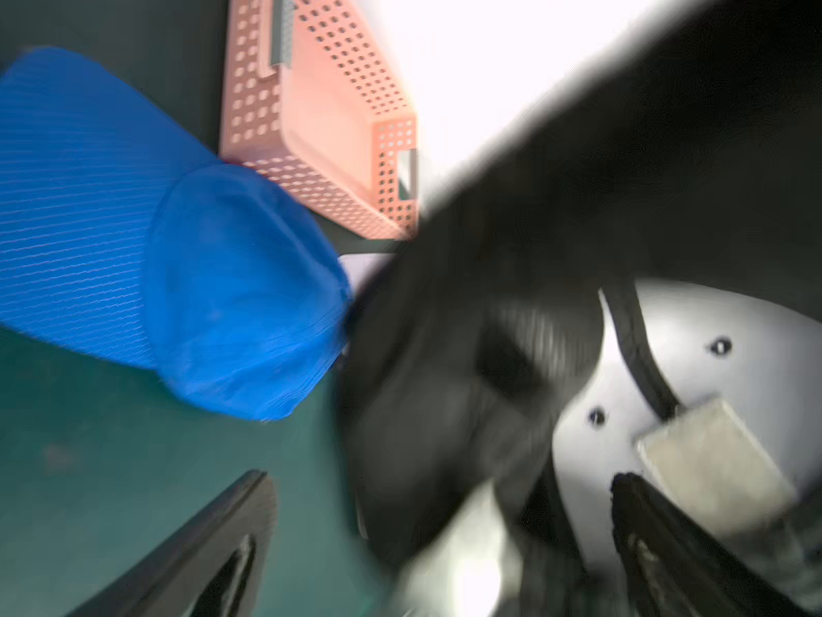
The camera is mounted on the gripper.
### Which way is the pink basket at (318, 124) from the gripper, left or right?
The pink basket at (318, 124)? left.

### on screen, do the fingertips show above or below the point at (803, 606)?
The fingertips appear above the point at (803, 606) in the image.

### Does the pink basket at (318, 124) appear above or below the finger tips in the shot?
In the shot, the pink basket at (318, 124) is above the finger tips.

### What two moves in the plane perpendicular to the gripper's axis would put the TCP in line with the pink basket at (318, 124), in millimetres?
The gripper should go 153 mm to the left and 69 mm up.

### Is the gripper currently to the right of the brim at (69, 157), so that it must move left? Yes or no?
Yes

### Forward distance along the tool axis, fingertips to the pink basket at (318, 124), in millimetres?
Still 412 mm.

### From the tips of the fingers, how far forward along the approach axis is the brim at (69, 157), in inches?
5.3 in along the approach axis.

